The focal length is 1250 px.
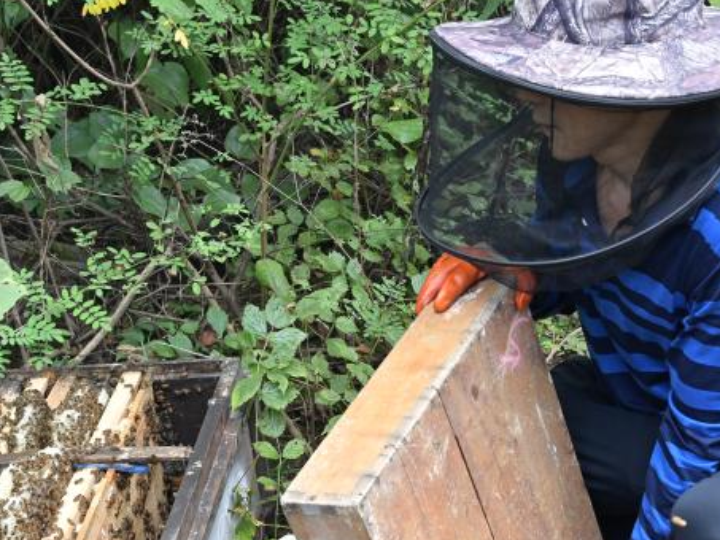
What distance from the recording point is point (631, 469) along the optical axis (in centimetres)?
247

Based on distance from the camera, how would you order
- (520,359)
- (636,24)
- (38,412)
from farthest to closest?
(38,412)
(520,359)
(636,24)

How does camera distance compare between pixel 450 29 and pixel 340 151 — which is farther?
pixel 340 151

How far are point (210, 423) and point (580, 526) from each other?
89cm

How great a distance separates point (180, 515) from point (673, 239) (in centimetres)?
114

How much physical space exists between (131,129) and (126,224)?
0.29 meters

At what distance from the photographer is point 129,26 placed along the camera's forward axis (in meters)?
3.44

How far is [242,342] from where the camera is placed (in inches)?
119

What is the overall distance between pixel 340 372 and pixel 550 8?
4.87 feet

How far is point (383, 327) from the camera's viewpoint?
3026 mm

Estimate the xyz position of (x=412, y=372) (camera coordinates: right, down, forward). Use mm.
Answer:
(89, 174, 2109)

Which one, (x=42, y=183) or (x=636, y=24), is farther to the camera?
(x=42, y=183)

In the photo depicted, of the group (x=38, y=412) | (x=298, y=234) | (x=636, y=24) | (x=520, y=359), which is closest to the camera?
(x=636, y=24)

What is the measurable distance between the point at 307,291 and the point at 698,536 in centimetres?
148

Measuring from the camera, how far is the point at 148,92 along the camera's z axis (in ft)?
11.2

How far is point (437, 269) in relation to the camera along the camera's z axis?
2.42 meters

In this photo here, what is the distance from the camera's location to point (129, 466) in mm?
2798

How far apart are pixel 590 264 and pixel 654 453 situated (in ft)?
1.43

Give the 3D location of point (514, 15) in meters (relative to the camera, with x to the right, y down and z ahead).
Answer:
(0.26, -0.42, 2.09)

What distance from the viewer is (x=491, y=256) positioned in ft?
7.06

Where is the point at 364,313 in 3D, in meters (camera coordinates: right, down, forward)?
(0.01, 0.11, 2.98)

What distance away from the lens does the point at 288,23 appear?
127 inches

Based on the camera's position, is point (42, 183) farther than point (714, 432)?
Yes
